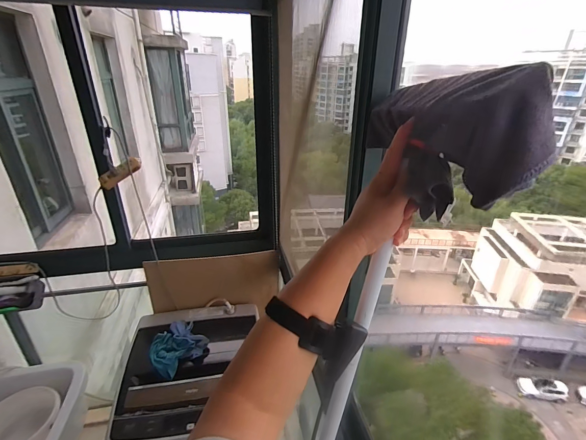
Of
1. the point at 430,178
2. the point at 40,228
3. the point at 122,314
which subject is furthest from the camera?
the point at 122,314

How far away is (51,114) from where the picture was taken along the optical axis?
83.91 inches

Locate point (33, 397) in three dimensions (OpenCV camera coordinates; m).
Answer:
(-0.956, 0.655, 1.148)

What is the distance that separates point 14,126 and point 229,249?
1.64 meters

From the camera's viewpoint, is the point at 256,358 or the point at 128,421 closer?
the point at 256,358

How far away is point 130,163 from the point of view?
1.18 m

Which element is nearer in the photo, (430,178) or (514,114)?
(514,114)

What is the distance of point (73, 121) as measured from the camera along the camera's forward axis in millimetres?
2269

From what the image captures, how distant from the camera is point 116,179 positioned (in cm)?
115.0

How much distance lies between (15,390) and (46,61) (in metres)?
2.00

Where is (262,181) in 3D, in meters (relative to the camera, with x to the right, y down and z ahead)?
(-0.135, -0.169, 1.375)

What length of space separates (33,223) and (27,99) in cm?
85.4

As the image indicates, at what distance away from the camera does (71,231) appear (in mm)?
1947

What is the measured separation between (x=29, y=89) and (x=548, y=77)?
2621mm

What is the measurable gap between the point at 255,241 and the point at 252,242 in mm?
15

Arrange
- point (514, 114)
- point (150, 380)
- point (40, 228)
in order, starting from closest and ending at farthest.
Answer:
1. point (514, 114)
2. point (150, 380)
3. point (40, 228)

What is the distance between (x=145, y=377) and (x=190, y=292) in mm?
353

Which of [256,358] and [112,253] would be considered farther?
[112,253]

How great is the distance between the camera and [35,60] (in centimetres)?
196.8

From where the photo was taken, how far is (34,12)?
1.90 metres

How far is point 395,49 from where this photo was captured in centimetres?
44.4

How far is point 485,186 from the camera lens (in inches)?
9.88

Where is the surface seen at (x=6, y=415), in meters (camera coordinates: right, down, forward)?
(-0.997, 0.680, 1.087)
